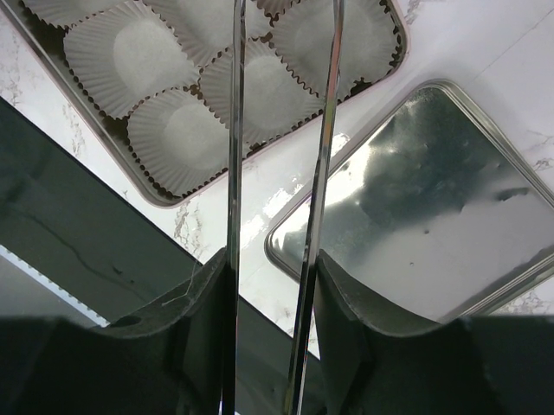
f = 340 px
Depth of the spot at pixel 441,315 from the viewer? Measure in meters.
Along the camera's viewing axis, the spot at pixel 441,315 is 0.302 meters out.

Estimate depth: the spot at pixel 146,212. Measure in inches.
In this image, the depth of the spot at pixel 146,212 is roughly 11.2 inches.

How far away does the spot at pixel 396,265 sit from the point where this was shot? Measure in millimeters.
The spot at pixel 396,265 has a depth from the camera of 285 millimeters.

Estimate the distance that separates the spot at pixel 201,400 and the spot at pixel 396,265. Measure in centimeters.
The distance from the spot at pixel 201,400 to the spot at pixel 396,265 is 23.4 centimeters.

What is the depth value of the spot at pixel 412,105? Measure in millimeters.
The z-distance from the camera to the spot at pixel 412,105 is 235 millimeters.

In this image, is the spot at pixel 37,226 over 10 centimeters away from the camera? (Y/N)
Y

